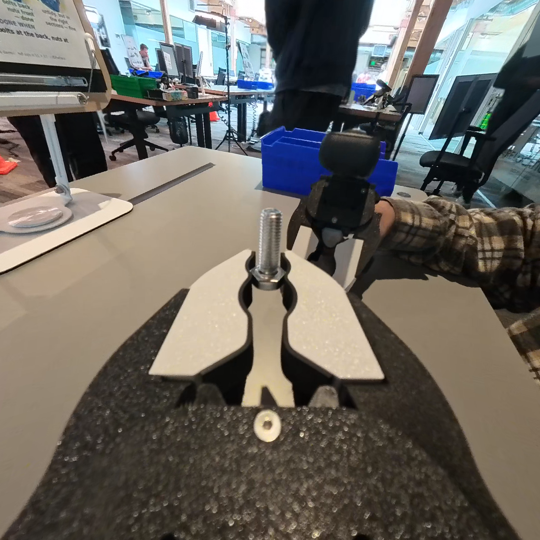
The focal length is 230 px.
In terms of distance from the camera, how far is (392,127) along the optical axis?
1.786m

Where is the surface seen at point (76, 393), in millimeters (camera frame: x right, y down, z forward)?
(-151, 96, 177)

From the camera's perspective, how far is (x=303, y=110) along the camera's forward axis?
0.990 m

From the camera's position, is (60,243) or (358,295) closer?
(358,295)

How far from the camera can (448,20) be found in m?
4.919

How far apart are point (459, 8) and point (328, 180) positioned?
815.4 centimetres

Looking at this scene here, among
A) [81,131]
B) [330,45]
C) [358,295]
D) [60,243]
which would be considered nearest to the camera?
[358,295]

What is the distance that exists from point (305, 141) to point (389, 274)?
1.551ft

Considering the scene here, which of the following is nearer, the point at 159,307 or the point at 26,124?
the point at 159,307

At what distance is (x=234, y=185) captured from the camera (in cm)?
53.6

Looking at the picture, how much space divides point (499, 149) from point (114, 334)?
2578mm

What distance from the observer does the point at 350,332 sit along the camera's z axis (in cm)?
7.7

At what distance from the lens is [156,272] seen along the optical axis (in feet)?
0.941

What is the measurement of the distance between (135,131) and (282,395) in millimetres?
2698

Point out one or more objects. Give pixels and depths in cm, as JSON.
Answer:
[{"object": "grey table", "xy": [146, 292], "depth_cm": 26.1}, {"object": "plaid sleeve", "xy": [467, 242], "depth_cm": 31.5}, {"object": "blue bin", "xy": [292, 172], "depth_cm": 50.1}, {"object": "silver bolt", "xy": [270, 233], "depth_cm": 10.1}, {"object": "white tablet stand", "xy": [58, 213], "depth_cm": 34.8}]

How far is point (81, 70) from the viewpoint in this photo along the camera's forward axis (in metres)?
0.313

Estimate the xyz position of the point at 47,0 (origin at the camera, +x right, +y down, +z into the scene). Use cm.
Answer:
(-26.7, -32.3, 27.1)

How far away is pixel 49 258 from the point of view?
11.39 inches
